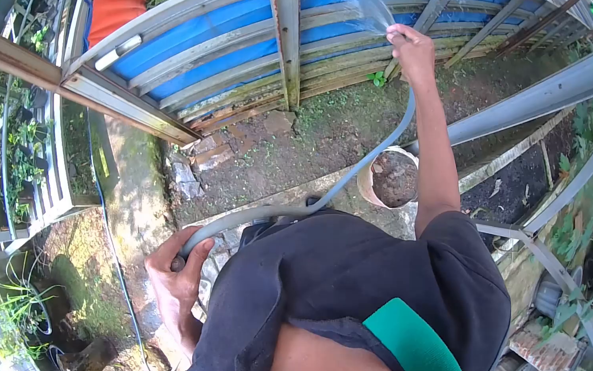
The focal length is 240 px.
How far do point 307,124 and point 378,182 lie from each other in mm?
541

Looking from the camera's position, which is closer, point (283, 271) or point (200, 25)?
point (283, 271)

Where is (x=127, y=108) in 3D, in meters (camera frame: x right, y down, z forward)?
(-0.617, -0.287, 0.710)

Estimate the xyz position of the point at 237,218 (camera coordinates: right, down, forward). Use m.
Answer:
(-0.078, 0.044, 0.314)

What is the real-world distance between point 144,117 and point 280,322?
97.9 cm

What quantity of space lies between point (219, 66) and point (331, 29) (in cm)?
44.3

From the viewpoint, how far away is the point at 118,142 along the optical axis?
1291 millimetres

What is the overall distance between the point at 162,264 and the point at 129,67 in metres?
0.640

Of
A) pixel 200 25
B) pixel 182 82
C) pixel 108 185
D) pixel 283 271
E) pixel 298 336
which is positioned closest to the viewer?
pixel 298 336

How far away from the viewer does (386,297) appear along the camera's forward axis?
18.2 centimetres

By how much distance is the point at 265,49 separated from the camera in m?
0.782

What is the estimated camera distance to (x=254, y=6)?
526mm

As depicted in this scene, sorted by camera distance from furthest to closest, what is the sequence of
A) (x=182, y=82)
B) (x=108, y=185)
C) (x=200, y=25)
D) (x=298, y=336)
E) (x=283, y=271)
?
(x=108, y=185) → (x=182, y=82) → (x=200, y=25) → (x=283, y=271) → (x=298, y=336)

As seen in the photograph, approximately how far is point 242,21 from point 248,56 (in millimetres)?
202

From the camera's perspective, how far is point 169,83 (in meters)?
0.761

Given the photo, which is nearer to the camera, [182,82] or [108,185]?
[182,82]

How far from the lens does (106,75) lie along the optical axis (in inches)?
19.83

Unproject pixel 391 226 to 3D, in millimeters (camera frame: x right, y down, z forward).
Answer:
(558, 237, 1330)

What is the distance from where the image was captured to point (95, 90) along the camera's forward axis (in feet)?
1.708

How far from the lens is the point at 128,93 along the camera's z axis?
0.638m

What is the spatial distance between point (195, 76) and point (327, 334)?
901 millimetres

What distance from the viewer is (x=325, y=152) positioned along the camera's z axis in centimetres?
139.1
